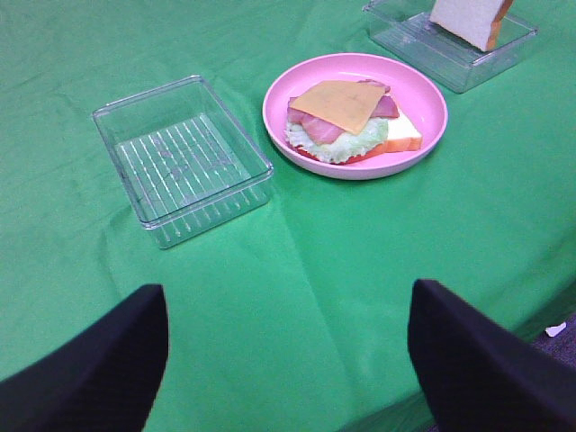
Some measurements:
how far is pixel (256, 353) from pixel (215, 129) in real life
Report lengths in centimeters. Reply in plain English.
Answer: Straight-line distance, pixel (215, 129) to pixel (256, 353): 28.2 cm.
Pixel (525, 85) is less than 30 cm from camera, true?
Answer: No.
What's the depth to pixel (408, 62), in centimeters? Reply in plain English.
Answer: Measured from the camera, pixel (408, 62) is 61.6 cm away.
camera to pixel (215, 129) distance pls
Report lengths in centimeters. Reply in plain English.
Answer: The depth of pixel (215, 129) is 53.9 cm.
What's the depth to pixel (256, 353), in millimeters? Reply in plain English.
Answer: From the lens, pixel (256, 353) is about 360 mm away.
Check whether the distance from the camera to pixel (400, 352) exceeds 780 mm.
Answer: No.
